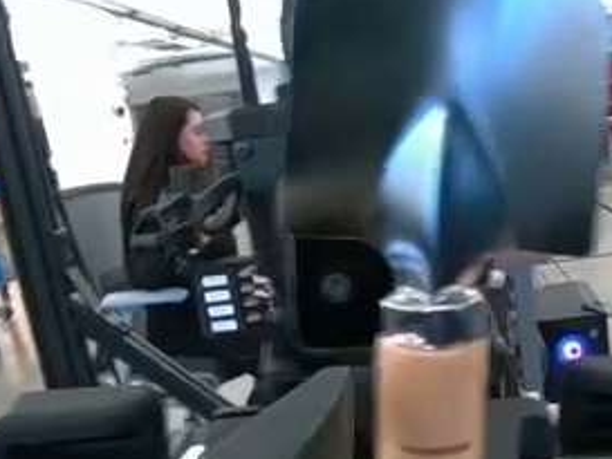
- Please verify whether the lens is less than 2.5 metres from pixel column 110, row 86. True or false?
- false
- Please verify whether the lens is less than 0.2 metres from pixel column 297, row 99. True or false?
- true
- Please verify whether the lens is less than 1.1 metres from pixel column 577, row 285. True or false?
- false
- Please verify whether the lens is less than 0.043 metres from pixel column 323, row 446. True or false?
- false
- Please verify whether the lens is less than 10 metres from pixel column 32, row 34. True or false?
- true
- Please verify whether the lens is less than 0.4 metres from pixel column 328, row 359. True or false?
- true
